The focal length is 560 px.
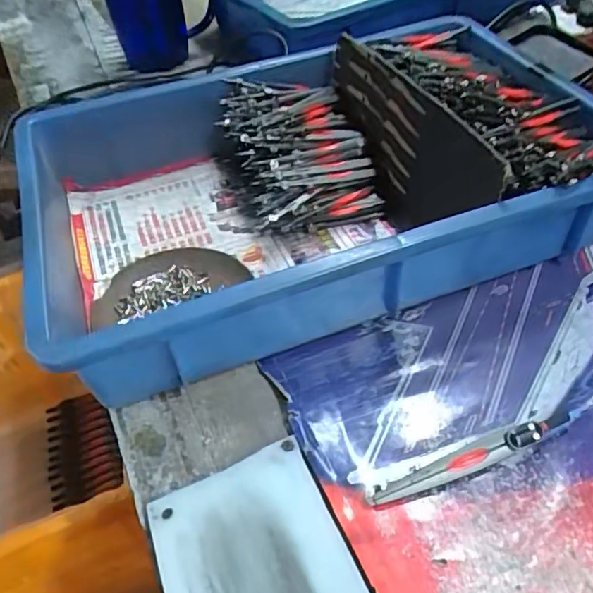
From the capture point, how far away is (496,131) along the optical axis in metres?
0.403

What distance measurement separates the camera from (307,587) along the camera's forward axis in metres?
0.273

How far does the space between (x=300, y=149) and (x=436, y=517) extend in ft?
1.012

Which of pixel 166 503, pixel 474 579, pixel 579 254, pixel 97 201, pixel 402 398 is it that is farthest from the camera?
pixel 97 201

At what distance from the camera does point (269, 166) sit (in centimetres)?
46.5

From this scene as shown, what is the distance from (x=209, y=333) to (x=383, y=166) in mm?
244

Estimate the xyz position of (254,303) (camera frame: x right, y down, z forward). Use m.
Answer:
(-0.024, 0.004, 0.322)

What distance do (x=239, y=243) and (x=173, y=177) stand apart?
12.0cm

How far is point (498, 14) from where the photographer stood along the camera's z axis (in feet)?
2.160

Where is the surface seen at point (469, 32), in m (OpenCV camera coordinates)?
(0.166, -0.252, 0.537)

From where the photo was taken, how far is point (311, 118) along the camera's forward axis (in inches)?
19.49

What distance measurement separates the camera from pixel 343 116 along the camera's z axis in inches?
20.36

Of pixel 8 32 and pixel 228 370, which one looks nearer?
pixel 228 370

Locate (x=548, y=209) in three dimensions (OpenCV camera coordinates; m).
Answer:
(0.165, -0.057, 0.362)

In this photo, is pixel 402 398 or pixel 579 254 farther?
pixel 579 254

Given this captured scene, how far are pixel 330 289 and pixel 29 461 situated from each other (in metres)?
0.629

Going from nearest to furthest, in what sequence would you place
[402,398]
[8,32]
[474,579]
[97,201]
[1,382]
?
1. [474,579]
2. [402,398]
3. [97,201]
4. [1,382]
5. [8,32]

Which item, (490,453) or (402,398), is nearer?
(490,453)

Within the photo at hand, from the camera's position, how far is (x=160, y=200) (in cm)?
52.0

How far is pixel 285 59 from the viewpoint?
532mm

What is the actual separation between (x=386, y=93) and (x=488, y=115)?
9.3cm

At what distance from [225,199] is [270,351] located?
0.611ft

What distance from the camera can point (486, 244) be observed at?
37.2cm
